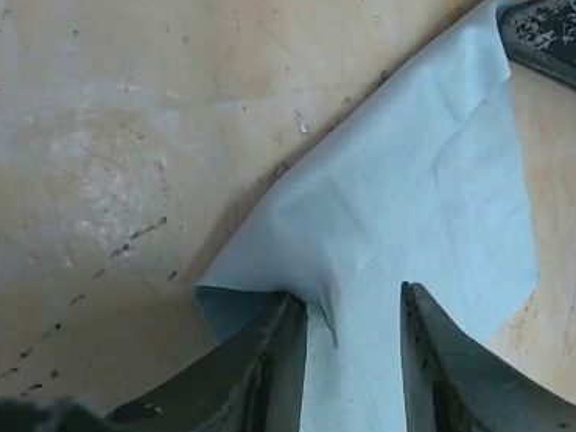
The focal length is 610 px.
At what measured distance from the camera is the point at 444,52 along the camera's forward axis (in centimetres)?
17.2

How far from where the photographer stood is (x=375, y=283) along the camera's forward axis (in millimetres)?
171

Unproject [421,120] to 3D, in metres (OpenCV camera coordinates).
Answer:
(0.038, -0.027, 0.171)

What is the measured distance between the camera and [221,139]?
5.41 inches

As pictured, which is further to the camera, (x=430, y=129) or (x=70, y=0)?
(x=430, y=129)

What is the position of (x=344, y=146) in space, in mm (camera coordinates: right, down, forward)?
(15, -18, 154)

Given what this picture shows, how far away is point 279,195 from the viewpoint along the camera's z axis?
14.3 cm

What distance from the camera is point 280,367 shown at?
9.4 centimetres

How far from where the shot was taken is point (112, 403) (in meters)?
0.127

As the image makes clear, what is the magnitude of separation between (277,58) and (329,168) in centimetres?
2.9

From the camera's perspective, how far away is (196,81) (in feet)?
0.434

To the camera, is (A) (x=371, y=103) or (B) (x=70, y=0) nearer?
(B) (x=70, y=0)

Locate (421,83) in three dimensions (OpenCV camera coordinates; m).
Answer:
(0.038, -0.037, 0.168)

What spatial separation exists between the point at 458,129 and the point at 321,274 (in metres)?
0.070

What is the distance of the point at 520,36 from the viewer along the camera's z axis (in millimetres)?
178

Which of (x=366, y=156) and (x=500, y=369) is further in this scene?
(x=366, y=156)

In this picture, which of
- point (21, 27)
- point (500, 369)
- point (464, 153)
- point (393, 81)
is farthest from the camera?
point (464, 153)

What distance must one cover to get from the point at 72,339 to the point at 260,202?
50mm

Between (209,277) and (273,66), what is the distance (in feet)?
0.169

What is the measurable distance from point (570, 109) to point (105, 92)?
0.624 feet

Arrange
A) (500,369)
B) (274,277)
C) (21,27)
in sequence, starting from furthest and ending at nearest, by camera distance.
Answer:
(274,277)
(21,27)
(500,369)

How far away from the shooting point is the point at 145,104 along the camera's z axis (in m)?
0.126

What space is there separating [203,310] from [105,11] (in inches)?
2.54
